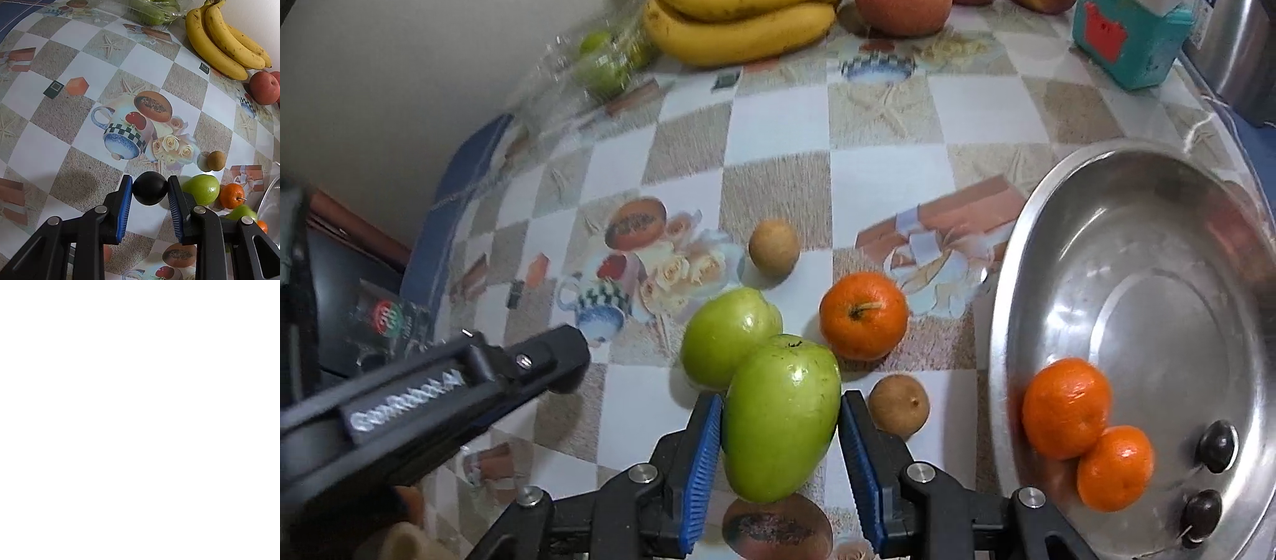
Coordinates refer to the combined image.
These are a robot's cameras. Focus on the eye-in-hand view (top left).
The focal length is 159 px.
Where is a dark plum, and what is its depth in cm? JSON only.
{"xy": [149, 188], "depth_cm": 11.3}
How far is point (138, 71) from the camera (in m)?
0.213
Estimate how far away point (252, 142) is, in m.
0.244
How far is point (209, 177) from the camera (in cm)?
16.6
